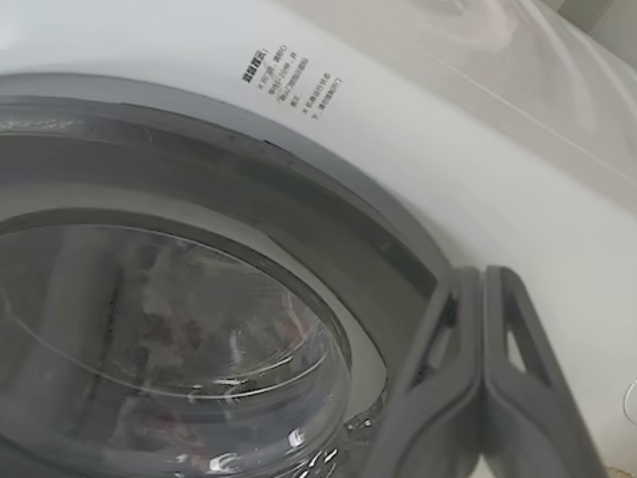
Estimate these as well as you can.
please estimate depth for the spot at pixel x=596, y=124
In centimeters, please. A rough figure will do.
44 cm

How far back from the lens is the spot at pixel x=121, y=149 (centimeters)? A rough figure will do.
33 cm

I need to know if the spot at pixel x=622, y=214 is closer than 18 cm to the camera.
No

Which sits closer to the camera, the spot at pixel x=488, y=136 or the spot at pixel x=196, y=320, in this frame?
The spot at pixel x=488, y=136

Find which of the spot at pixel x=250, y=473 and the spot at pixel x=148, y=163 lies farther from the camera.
The spot at pixel x=250, y=473

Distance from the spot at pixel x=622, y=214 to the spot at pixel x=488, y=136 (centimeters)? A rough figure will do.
10 cm

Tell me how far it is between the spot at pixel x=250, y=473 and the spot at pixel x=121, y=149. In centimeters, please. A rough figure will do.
34 cm

